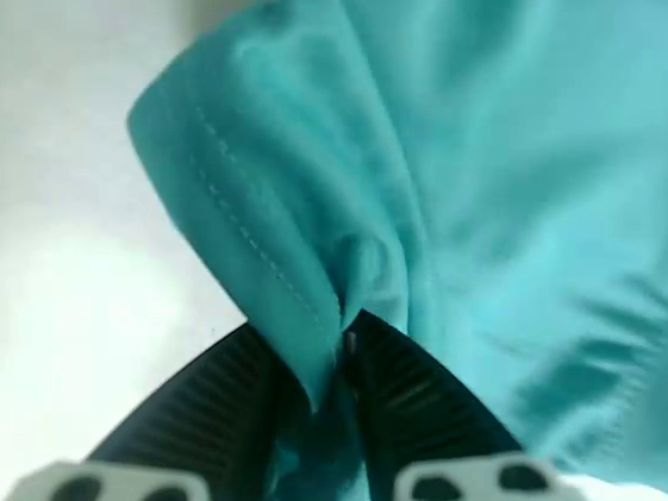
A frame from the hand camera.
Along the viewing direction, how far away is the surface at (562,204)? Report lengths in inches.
~5.3 inches

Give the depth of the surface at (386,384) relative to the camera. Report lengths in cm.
~10.0 centimeters

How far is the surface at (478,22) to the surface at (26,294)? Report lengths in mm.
~128 millimeters

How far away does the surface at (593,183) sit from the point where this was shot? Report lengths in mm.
~134 millimeters

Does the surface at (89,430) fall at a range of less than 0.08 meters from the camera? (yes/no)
no

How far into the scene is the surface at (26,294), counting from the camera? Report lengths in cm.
~14.1 centimeters

